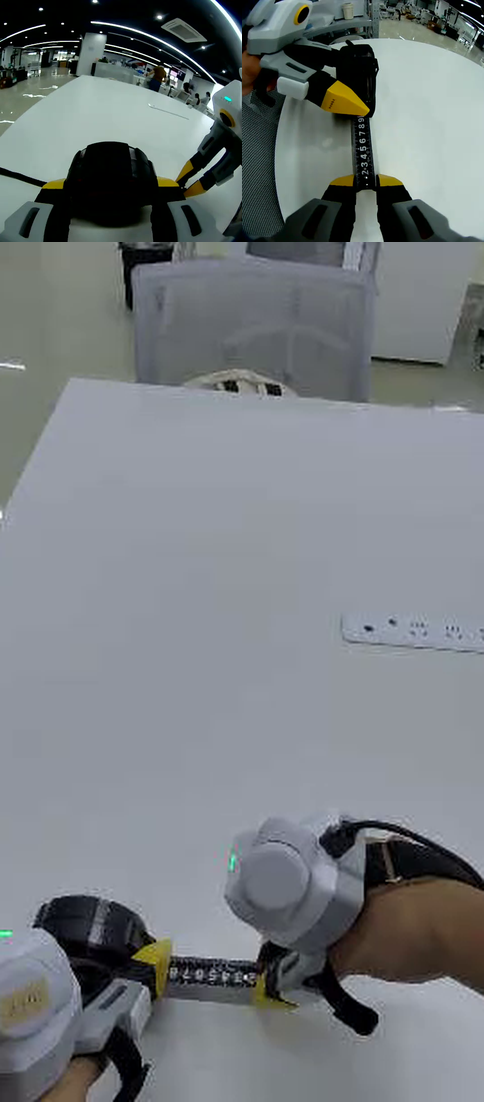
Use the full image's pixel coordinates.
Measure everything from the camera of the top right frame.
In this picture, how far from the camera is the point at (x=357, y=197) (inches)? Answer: Approximately 5 in.
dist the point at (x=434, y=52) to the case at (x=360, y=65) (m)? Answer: About 0.32 m.
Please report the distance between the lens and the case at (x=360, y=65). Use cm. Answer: Its depth is about 10 cm.
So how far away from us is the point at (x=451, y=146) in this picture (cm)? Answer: About 13 cm.
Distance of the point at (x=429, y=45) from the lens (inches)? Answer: It's about 10 in away.
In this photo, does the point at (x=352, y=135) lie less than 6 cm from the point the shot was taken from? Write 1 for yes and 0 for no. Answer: 0
